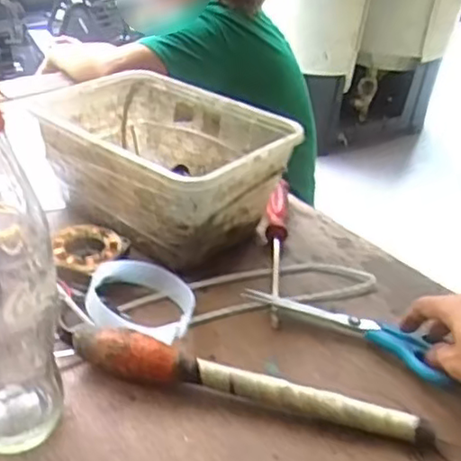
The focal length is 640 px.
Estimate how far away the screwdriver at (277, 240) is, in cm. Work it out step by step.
Edge pixels: (280, 180), (275, 329)
Real size across the view: about 16.1 cm
Apparent size = sqrt((280 - 275)^2 + (329 - 180)^2) = 149 px
Depth = focal length * real size / apparent size = 640 * 16.1 / 149 = 69.2 cm
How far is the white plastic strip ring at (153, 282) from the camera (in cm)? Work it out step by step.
Edge pixels: (88, 286), (193, 313)
Real size across the view: about 10.2 cm
Apparent size = sqrt((193 - 88)^2 + (313 - 286)^2) = 108 px
Depth = focal length * real size / apparent size = 640 * 10.2 / 108 = 60.4 cm
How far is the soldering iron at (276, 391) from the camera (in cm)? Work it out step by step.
Edge pixels: (72, 339), (433, 444)
Real size across the view: about 30.8 cm
Apparent size = sqrt((433 - 72)^2 + (444 - 339)^2) = 376 px
Depth = focal length * real size / apparent size = 640 * 30.8 / 376 = 52.4 cm
